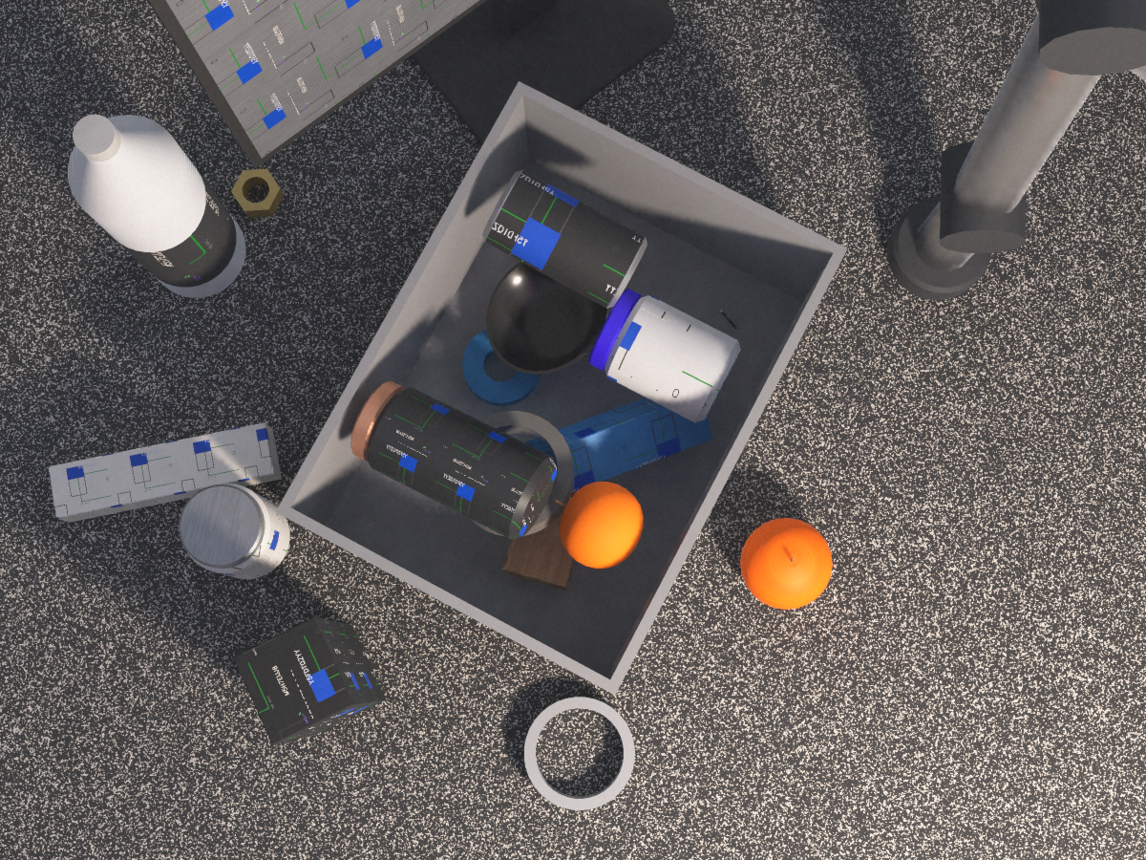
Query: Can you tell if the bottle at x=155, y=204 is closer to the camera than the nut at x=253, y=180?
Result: Yep
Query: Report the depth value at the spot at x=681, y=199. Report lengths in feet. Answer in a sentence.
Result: The spot at x=681, y=199 is at a depth of 4.3 feet.
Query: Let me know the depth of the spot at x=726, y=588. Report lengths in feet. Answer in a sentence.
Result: Seen from the camera, the spot at x=726, y=588 lies at a depth of 4.5 feet.
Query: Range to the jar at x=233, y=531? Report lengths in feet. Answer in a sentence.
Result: The camera is separated from the jar at x=233, y=531 by 4.1 feet.
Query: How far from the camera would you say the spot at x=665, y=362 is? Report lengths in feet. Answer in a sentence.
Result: The distance between the lens and the spot at x=665, y=362 is 4.1 feet.
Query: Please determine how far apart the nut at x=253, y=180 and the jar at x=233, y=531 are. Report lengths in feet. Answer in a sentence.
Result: A straight line from the nut at x=253, y=180 to the jar at x=233, y=531 would be 1.1 feet long.
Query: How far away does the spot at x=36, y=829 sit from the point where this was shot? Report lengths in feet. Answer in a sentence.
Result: The camera sees the spot at x=36, y=829 at a depth of 4.4 feet.
